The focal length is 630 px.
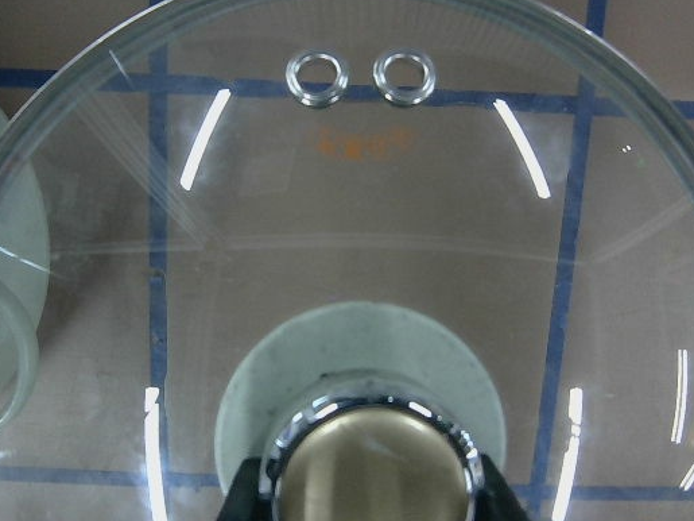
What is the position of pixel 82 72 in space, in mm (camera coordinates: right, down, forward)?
(-74, -53, 173)

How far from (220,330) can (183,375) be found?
3.7 cm

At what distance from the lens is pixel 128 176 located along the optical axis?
337 mm

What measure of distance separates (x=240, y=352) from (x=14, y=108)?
186 millimetres

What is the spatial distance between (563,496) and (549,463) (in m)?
0.026

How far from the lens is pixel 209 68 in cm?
32.8

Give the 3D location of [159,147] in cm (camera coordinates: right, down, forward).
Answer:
(-10.3, -6.2, 34.0)

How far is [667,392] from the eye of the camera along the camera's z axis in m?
0.360

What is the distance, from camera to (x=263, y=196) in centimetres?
35.5

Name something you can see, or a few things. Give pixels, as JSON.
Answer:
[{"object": "round clear glass lid", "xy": [355, 209]}]

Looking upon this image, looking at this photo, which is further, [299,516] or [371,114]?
[371,114]

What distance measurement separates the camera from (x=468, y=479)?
0.422 feet

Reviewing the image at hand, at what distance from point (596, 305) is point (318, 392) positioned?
10.84 inches

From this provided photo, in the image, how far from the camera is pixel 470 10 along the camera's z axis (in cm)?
18.1

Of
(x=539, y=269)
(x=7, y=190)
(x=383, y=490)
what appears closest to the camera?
(x=383, y=490)

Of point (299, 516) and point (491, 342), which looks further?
point (491, 342)

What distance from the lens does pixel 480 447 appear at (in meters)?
0.154

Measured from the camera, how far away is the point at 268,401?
6.01 inches
